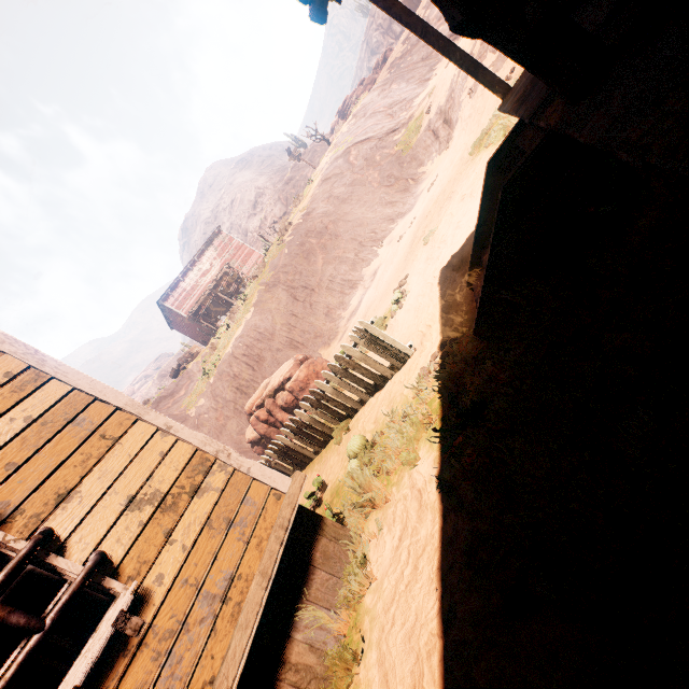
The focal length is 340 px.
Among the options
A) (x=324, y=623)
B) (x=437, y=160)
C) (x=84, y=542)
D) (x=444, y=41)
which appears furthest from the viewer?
(x=437, y=160)

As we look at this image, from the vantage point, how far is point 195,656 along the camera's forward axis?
8.22 ft

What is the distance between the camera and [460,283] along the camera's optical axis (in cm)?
531

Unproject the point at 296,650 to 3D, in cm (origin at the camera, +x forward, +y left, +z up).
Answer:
(290, 40, -258)

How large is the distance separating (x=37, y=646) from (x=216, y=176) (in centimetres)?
8794

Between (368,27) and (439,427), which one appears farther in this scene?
(368,27)

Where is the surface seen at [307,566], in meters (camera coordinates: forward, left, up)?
(3.37, 0.36, -2.17)

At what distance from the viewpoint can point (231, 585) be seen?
2.90 m

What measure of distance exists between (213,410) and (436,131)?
1812 cm

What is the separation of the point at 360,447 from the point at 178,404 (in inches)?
813

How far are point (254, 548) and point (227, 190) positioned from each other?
7495 cm

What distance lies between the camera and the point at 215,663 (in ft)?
8.32

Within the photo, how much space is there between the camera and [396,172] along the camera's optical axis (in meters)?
19.1

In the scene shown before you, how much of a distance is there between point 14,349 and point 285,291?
1550 cm

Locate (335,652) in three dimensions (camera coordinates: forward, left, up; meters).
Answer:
(3.01, 0.08, -2.69)

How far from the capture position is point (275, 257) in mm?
20844

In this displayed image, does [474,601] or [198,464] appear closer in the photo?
[474,601]

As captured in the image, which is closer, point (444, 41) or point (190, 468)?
point (190, 468)

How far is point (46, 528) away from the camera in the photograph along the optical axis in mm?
2549

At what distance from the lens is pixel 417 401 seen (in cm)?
442

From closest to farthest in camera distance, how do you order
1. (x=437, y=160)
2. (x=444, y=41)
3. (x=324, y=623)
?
(x=324, y=623) < (x=444, y=41) < (x=437, y=160)

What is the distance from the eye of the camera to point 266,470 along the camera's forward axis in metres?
3.66

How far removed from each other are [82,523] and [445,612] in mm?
2777
